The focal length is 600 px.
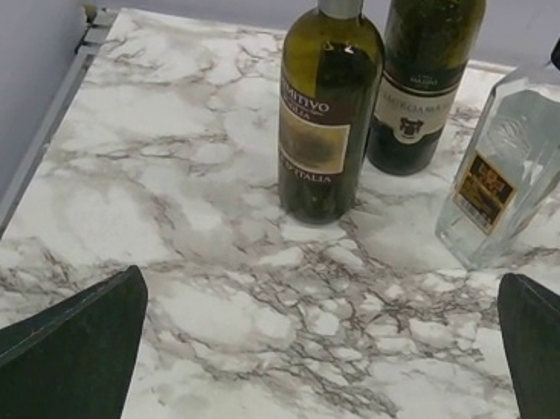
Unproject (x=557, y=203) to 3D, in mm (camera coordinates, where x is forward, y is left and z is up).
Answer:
(579, -282, 6)

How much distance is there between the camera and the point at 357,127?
44.8cm

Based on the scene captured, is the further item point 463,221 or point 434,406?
point 463,221

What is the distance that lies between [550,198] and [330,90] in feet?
0.995

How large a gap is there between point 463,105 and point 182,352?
15.62 inches

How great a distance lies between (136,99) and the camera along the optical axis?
0.641m

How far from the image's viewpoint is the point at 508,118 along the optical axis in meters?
0.398

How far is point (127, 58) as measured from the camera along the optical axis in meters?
0.673

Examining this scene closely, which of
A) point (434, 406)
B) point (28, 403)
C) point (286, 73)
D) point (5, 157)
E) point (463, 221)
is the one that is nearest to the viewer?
point (28, 403)

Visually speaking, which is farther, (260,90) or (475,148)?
(260,90)

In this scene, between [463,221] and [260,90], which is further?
[260,90]

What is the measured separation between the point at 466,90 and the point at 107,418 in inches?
24.15

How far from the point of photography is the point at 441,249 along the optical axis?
1.800 ft

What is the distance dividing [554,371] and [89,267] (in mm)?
480

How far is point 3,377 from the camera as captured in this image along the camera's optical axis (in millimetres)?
93

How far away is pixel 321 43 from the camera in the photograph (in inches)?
15.69

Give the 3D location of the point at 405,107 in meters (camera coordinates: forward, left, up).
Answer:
(0.511, -0.109, 0.089)

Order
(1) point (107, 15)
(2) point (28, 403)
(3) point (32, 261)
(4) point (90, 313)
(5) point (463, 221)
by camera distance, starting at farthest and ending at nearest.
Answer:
(1) point (107, 15) → (3) point (32, 261) → (5) point (463, 221) → (4) point (90, 313) → (2) point (28, 403)

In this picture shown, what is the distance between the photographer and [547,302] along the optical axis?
4.47 inches

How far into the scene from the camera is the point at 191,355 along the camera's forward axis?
1.616ft

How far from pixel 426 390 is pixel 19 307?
34.1 centimetres

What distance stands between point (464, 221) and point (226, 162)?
0.783 ft

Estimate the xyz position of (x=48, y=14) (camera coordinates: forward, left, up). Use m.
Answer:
(0.660, 0.243, 0.207)
